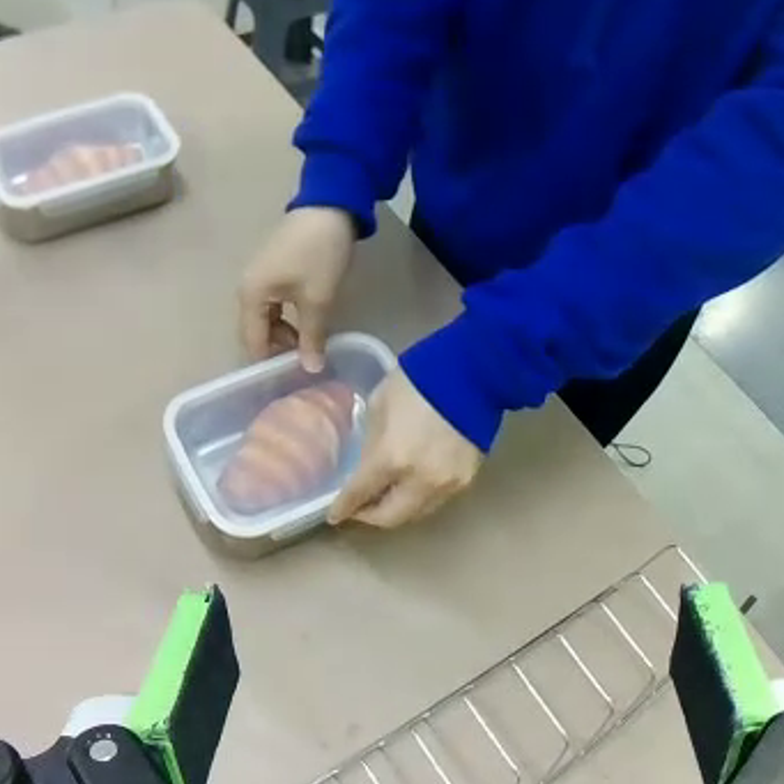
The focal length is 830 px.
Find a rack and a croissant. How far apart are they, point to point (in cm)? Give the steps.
Rack: pixel (477, 755), depth ≈ 52.5 cm
Croissant: pixel (288, 454), depth ≈ 61.8 cm
Gap in the image plane ≈ 24.2 cm
Depth gap = 61.8 - 52.5 = 9.3 cm
Total distance = √(gap in the image plane² + depth gap²) = √(24.2² + 9.3²) = 25.9 cm
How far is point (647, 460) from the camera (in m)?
1.786
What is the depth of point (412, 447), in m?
0.561
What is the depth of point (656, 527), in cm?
66.0
